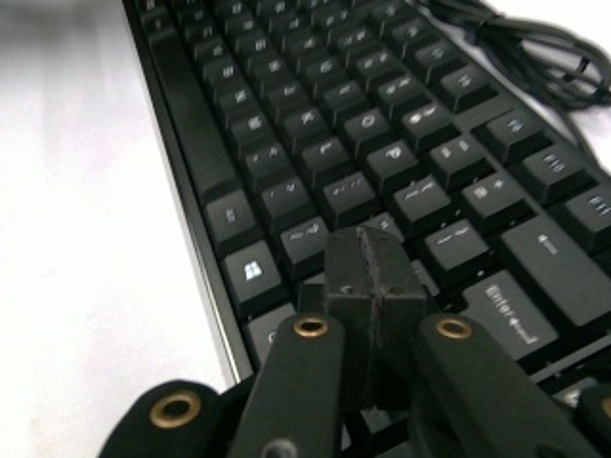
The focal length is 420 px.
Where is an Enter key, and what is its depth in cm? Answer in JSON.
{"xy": [510, 315], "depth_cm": 10.7}
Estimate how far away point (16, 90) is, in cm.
23.8
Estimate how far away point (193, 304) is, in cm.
14.5
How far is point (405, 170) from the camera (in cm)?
13.8
